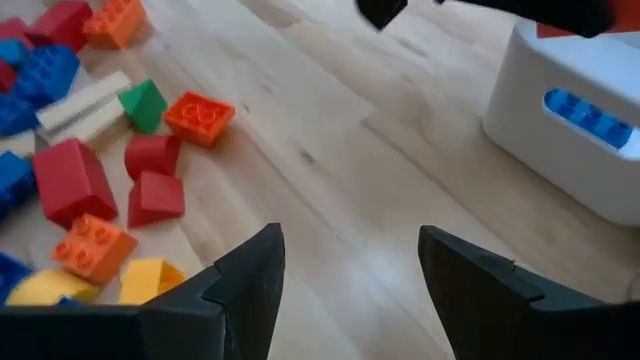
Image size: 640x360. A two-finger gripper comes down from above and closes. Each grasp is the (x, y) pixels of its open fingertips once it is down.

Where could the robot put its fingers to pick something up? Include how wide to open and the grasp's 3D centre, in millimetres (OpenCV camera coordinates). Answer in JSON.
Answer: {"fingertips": [[119, 158], [194, 162]], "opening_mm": 61, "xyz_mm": [-129, -17, 247]}

